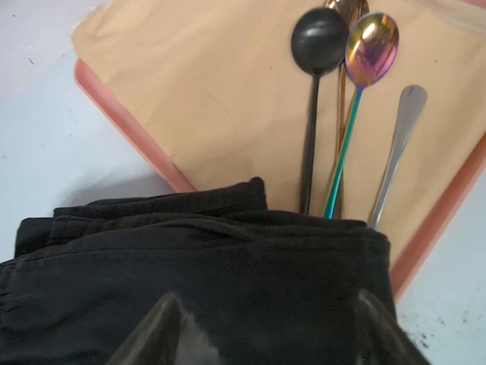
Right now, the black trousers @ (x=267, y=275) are 4.9 cm from the gripper tips.
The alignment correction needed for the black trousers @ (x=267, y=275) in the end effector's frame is 0.1 cm to the right and 3.1 cm down.
